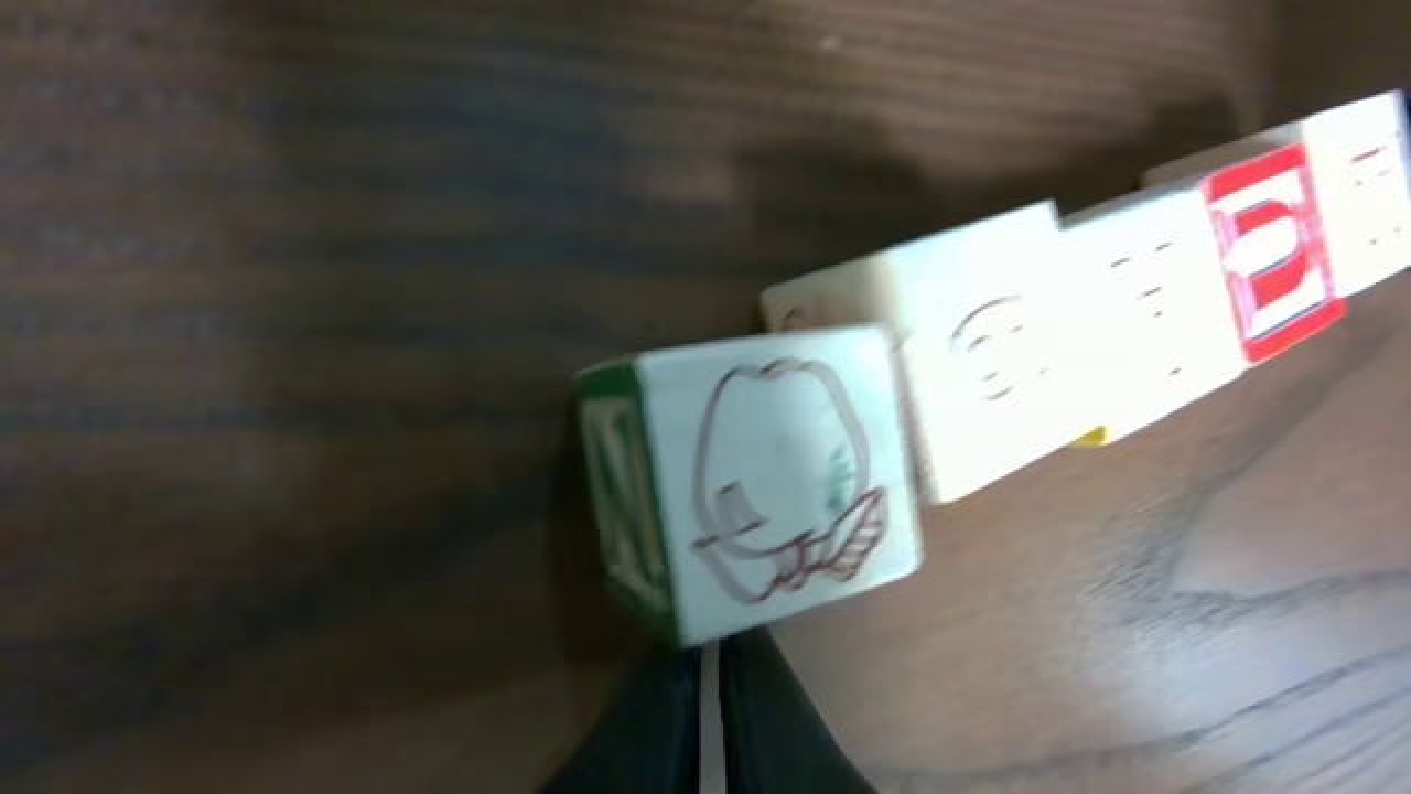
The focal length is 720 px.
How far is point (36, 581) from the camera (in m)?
0.073
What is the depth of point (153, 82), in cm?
7.8
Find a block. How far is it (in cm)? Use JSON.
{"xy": [741, 428], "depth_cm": 7.4}
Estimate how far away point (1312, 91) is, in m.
0.168
